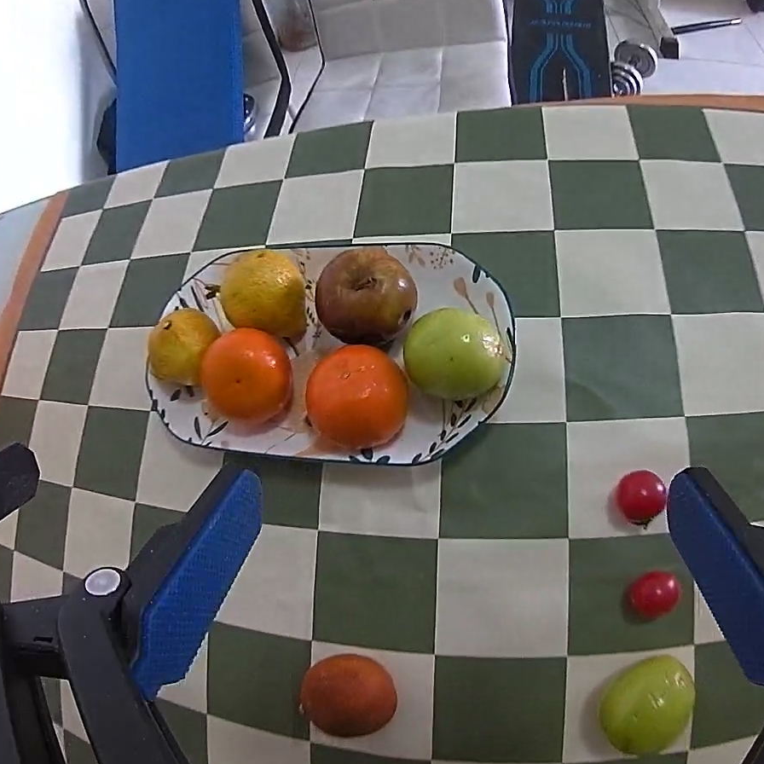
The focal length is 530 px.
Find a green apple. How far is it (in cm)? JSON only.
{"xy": [454, 352], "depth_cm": 29.7}
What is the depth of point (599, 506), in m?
0.303
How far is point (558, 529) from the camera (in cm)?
30.0
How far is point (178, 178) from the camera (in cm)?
47.9
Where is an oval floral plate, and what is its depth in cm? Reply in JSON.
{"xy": [478, 419], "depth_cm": 30.8}
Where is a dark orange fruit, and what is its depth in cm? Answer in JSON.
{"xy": [349, 695], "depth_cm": 22.4}
